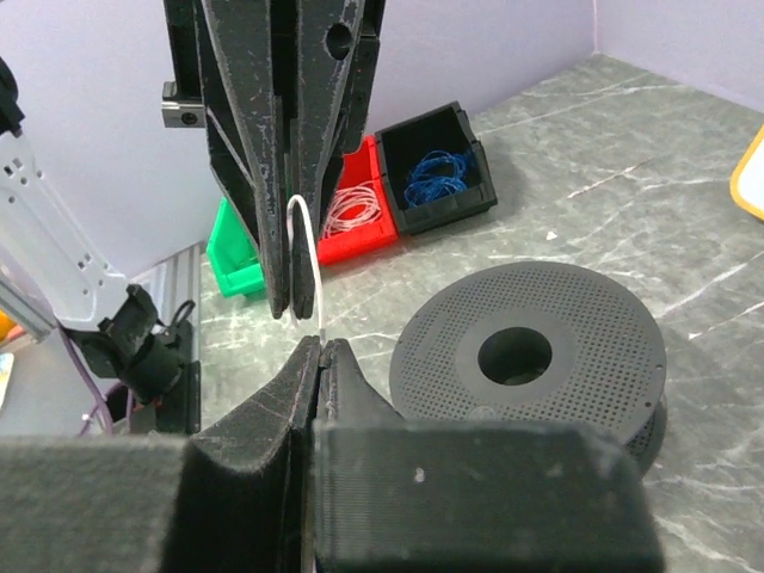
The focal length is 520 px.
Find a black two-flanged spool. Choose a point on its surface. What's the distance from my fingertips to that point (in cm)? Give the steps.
Where the fingertips would meet: at (327, 349), depth ≈ 14.9 cm
Black two-flanged spool: at (533, 345), depth ≈ 40.8 cm
Ahead = object depth - fingertip depth = 40.8 - 14.9 = 25.9 cm
Right of the fingertips ≈ 15.2 cm
Down from the fingertips ≈ 3.0 cm
Total distance = sqrt(ahead^2 + right^2 + down^2) = sqrt(25.9^2 + 15.2^2 + 3.0^2) = 30.2 cm
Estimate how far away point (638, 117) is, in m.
0.646
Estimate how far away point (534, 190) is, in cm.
62.5
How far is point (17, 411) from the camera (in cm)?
72.8
